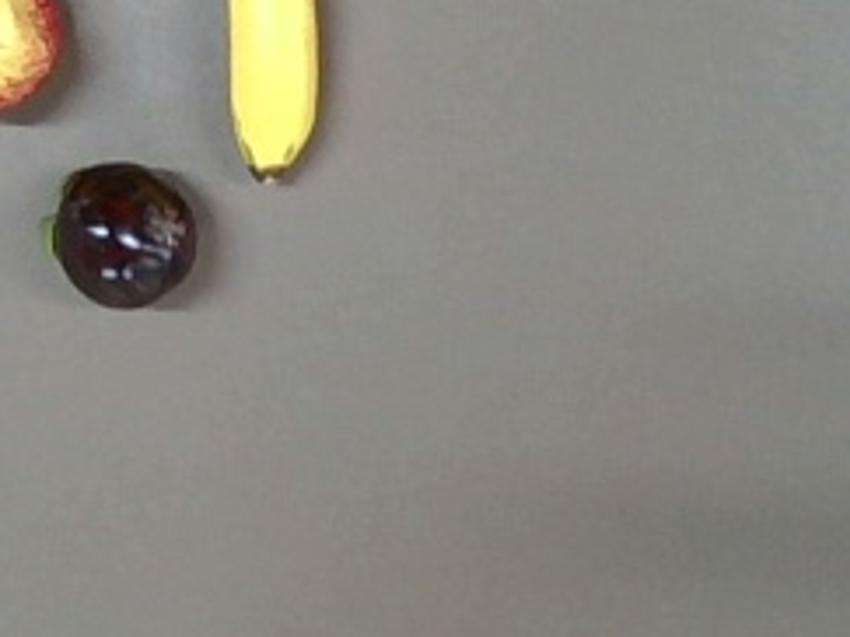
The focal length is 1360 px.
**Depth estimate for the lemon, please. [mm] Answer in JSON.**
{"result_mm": null}

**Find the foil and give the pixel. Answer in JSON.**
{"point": null}

